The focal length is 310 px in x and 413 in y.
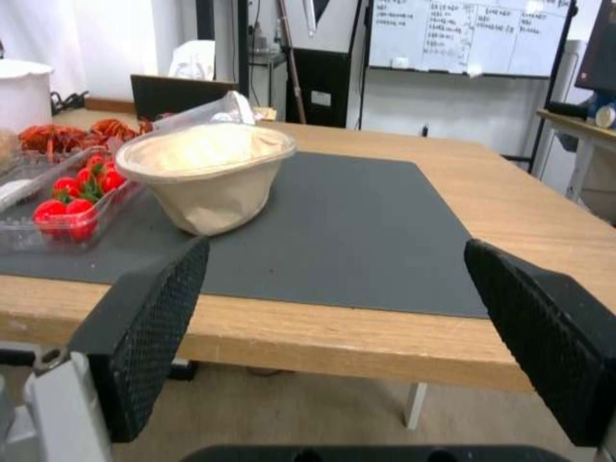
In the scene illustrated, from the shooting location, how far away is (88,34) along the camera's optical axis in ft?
2.433

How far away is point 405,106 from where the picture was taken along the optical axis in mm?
2759

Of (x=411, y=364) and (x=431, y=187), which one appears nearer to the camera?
(x=411, y=364)

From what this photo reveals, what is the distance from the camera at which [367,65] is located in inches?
93.97

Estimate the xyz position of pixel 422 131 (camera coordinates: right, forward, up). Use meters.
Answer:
(1.051, 2.832, 0.708)

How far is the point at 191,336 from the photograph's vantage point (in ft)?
0.749

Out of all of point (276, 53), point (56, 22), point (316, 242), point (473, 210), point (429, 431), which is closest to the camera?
point (316, 242)

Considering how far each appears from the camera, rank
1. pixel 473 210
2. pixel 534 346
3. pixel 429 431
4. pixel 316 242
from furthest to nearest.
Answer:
pixel 429 431 > pixel 473 210 > pixel 316 242 > pixel 534 346

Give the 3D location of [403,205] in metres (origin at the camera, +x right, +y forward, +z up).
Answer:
(0.135, 0.435, 0.031)

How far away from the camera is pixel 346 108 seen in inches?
105.71

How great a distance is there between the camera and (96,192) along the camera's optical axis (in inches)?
13.93

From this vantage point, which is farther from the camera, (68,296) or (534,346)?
(68,296)

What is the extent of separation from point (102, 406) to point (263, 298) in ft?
0.640

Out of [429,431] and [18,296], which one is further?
[429,431]

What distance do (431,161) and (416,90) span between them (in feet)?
7.740

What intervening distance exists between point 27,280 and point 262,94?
5.603 ft

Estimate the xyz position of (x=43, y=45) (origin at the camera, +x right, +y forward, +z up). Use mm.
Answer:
(-655, 767, 354)

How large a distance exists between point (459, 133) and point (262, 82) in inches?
76.71

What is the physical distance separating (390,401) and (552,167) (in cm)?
250.3

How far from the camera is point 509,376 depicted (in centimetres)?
22.2

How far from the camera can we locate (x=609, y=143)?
103.0 centimetres

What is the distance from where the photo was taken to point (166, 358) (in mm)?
87

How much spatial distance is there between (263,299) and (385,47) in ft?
7.991
